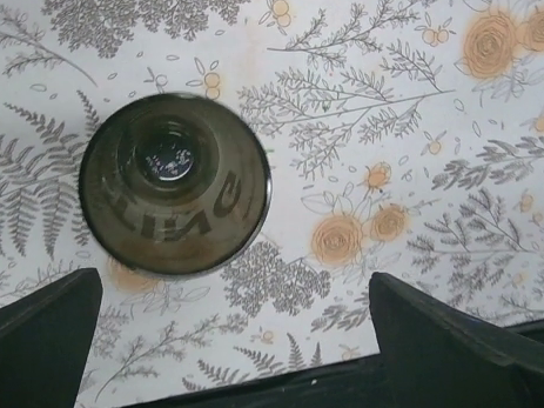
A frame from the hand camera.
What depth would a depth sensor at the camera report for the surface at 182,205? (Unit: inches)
11.9 in

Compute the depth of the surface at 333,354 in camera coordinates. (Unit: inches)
14.8 in

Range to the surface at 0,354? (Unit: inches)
3.3 in

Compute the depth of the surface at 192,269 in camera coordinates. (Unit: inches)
8.9 in

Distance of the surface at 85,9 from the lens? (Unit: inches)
10.4 in

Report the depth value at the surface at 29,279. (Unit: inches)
11.7 in

